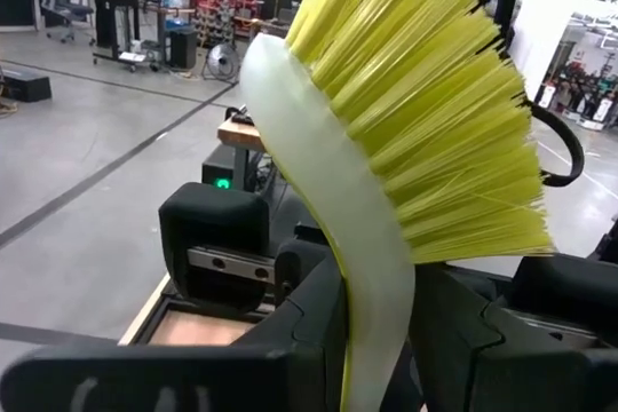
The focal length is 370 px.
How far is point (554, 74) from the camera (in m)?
4.87
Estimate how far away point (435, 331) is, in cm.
7.5
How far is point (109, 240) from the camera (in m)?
2.06
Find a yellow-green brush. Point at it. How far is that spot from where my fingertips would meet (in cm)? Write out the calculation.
Where the fingertips would meet: pixel (382, 274), depth: about 11.0 cm
Yellow-green brush: pixel (385, 97), depth: about 8.2 cm
Ahead = object depth - fingertip depth = 8.2 - 11.0 = -2.8 cm
Right of the fingertips: about -0.2 cm
Down from the fingertips: about -4.4 cm
Total distance = sqrt(ahead^2 + right^2 + down^2) = sqrt((-2.8)^2 + (-0.2)^2 + (-4.4)^2) = 5.2 cm
